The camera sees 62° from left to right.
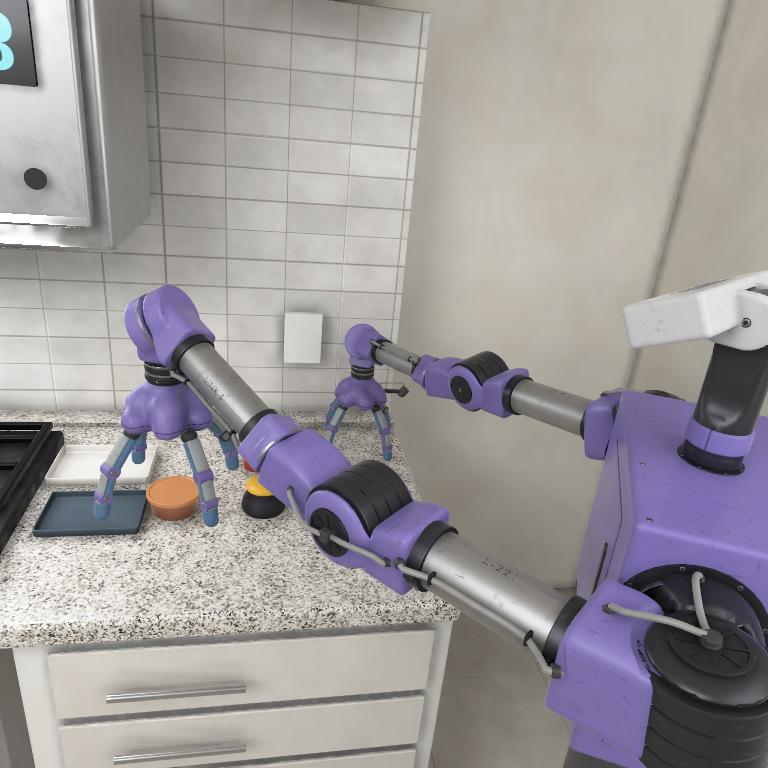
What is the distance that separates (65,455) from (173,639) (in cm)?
61.8

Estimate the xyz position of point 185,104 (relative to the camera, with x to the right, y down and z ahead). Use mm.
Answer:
(-459, -647, 1469)

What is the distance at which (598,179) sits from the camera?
193.4 centimetres

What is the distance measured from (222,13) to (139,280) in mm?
651

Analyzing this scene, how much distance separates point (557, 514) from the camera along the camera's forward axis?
2.447 m

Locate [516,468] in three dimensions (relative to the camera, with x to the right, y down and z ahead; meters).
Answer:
(0.485, 0.309, 2.325)

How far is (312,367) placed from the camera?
179.0 centimetres

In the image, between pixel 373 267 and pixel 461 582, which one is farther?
pixel 373 267

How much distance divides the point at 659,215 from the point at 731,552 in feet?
5.599

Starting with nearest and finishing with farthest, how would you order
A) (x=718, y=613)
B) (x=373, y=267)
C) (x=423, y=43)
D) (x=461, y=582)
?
1. (x=718, y=613)
2. (x=461, y=582)
3. (x=423, y=43)
4. (x=373, y=267)

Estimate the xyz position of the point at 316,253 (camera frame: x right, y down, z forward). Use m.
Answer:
(-0.177, -0.341, 1.661)

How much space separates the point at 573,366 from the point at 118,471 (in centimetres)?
165.6

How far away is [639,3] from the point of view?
175.1 cm

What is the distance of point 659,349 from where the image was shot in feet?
6.823

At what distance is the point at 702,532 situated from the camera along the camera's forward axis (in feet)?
1.881

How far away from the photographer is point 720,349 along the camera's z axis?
654 millimetres

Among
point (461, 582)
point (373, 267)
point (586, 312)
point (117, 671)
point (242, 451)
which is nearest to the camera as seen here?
point (461, 582)

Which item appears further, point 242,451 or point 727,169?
point 727,169

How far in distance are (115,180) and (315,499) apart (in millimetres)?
773

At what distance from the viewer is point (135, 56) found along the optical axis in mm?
1303

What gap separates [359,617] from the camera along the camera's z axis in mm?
1166

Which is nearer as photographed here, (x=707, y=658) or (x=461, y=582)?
(x=707, y=658)

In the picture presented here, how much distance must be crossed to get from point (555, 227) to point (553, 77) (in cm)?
42.3
